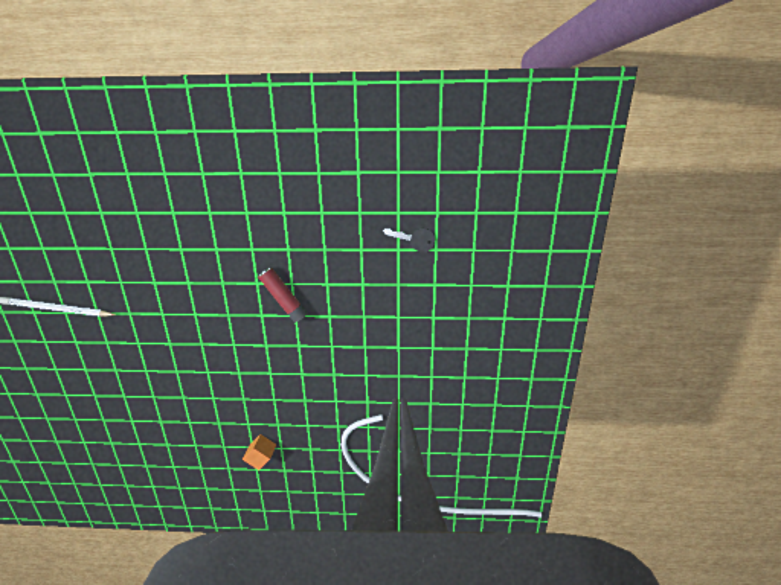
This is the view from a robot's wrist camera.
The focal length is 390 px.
Give the straight-line distance between the battery and the tool tip. I need it in cm. No need to be exact. Leave out the unit. 31
Between the cube and the key, which lies closer to the gripper fingers? key
What's the horizontal offset of the spot at (84, 215) from the tool tip in this view, in cm? No need to be exact. Leave out the unit. Positive means right. -34
you're the gripper. is the spot at (328, 325) less than 70cm from your fingertips? yes
Would lining up on the spot at (539, 399) mean heading right? yes
Vertically, in the gripper's view, how far is the spot at (84, 215) from the jaws' center line, in cm? No need to be exact. Leave out the unit. Use signs: + is down. -3
